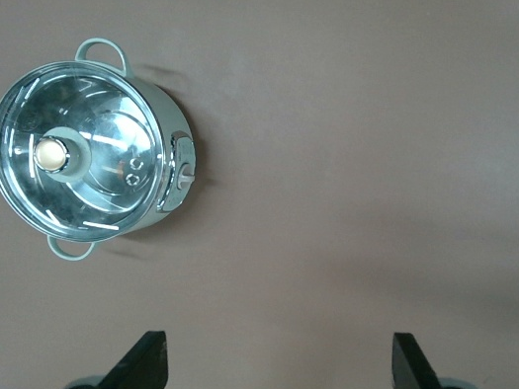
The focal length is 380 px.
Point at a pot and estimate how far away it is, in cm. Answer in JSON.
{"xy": [99, 147], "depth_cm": 57.2}
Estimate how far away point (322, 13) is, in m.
0.600
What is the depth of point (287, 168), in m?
0.636
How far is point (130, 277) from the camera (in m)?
0.673
